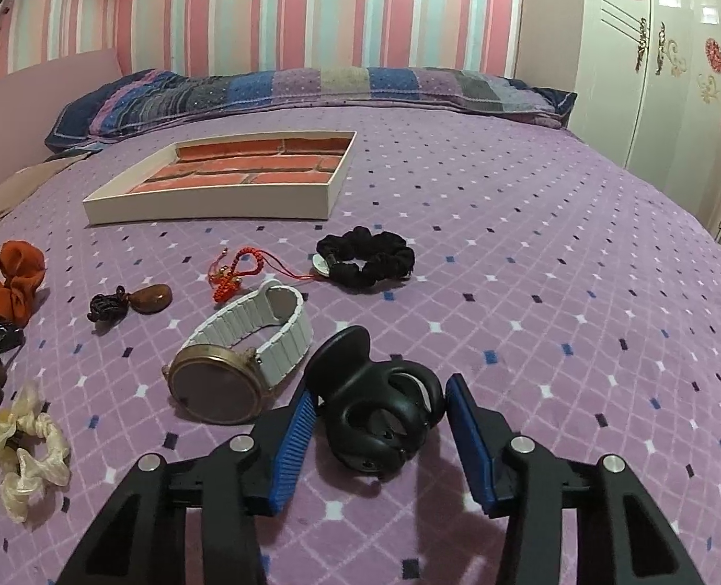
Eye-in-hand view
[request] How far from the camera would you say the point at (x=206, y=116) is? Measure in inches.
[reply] about 35 inches
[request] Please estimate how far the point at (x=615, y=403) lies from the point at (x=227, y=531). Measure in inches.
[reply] about 7 inches
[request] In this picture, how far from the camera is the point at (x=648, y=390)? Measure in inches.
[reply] about 5 inches
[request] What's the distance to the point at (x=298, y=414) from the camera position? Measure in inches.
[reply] about 4 inches
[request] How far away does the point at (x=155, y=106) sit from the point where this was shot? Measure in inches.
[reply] about 35 inches
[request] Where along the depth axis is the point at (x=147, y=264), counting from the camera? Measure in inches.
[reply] about 9 inches
